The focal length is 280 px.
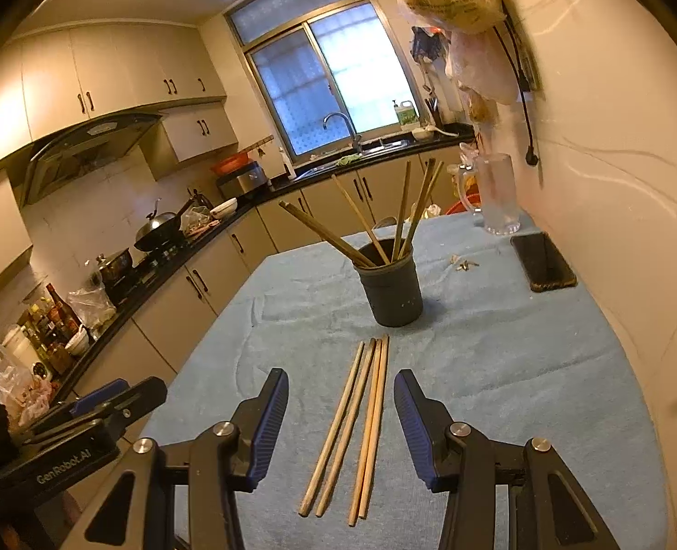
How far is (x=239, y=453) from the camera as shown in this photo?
65 mm

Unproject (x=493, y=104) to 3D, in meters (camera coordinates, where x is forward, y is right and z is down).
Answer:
(0.764, 0.546, -0.626)

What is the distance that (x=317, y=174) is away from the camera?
5.198 feet

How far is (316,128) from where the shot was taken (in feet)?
6.718

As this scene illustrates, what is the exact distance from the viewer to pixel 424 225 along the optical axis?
0.622 metres

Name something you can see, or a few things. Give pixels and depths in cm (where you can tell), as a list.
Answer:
- dark round holder (390, 287): 34.6 cm
- glass mug (496, 197)
- black phone (542, 261): 35.6 cm

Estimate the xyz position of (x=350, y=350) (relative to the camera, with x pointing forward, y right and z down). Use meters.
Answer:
(0.364, 0.016, 0.100)

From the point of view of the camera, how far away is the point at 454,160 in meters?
1.335

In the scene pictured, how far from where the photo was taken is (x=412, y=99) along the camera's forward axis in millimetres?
1730

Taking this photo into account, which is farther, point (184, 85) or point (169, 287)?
point (184, 85)

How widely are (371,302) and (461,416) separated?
19.2 centimetres

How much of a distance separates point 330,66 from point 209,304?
6.219ft

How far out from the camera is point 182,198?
180.9 cm

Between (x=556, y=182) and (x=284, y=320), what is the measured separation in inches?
27.07

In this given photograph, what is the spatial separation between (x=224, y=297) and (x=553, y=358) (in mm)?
1424

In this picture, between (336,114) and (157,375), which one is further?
(336,114)

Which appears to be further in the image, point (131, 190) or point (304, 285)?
point (131, 190)

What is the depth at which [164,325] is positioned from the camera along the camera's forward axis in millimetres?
1014
